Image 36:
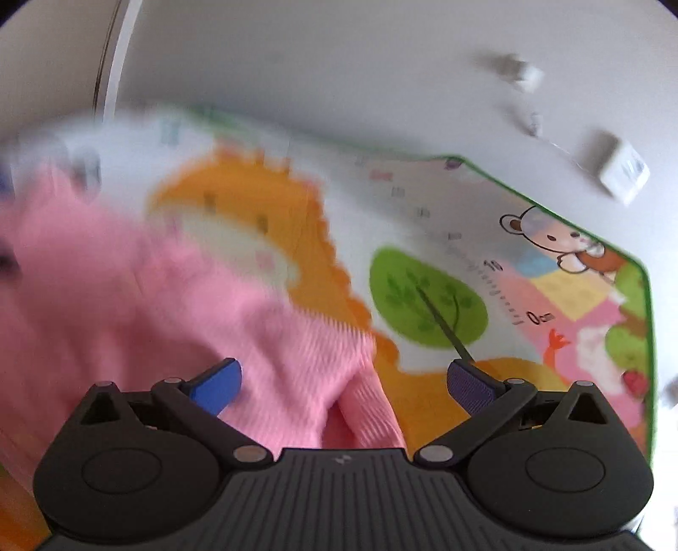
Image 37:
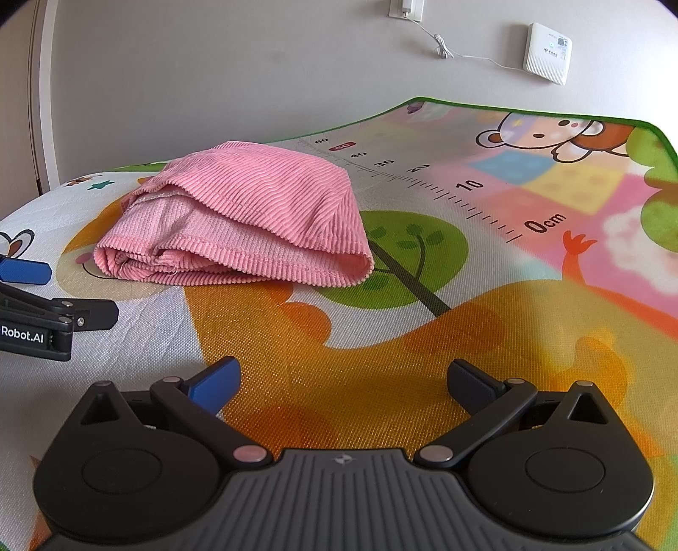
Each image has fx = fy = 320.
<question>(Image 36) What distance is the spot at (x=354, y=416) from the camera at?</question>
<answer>7.4 in</answer>
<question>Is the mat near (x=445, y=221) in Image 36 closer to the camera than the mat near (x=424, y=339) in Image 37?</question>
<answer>no</answer>
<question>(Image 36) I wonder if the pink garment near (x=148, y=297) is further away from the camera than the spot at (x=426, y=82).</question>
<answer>no</answer>
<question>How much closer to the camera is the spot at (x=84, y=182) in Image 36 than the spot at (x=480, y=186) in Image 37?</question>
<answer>4.3 in</answer>
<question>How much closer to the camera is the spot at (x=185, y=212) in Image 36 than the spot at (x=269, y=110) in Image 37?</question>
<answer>20.9 in</answer>
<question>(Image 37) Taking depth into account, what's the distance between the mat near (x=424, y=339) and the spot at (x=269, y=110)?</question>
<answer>34.4 in</answer>
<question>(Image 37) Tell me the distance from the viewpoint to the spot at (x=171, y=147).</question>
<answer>34.9 in</answer>
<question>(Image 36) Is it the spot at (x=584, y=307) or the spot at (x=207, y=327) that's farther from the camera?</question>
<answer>the spot at (x=584, y=307)</answer>
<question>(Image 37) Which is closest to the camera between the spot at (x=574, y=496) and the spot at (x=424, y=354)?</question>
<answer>the spot at (x=574, y=496)</answer>
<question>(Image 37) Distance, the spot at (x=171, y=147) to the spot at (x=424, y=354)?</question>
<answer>43.1 in</answer>
